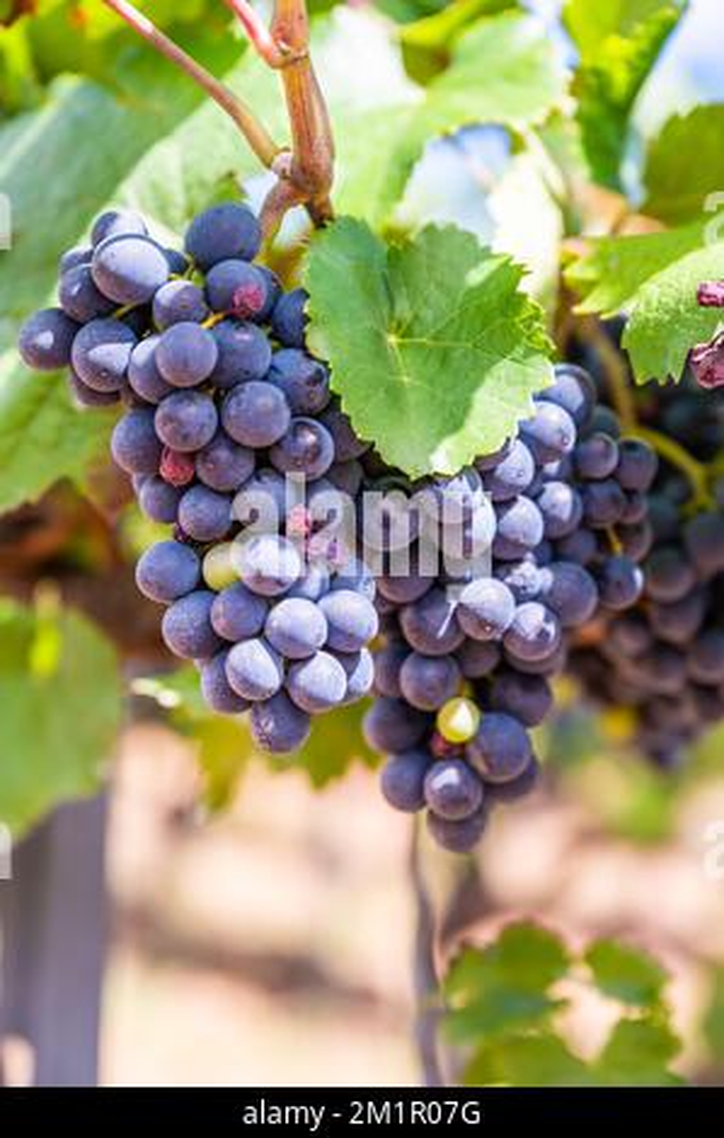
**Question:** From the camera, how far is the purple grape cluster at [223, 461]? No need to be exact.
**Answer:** around 453 millimetres

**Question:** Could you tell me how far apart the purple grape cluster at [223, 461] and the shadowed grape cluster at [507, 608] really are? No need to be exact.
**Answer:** around 77 millimetres

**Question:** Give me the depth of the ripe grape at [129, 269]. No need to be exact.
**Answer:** around 452 millimetres

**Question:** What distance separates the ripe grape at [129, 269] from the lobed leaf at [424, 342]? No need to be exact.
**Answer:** around 69 millimetres

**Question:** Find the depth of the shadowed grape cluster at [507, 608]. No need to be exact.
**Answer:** around 491 millimetres

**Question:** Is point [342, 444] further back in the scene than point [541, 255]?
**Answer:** nope

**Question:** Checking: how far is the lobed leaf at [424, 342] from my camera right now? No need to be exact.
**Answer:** around 483 millimetres

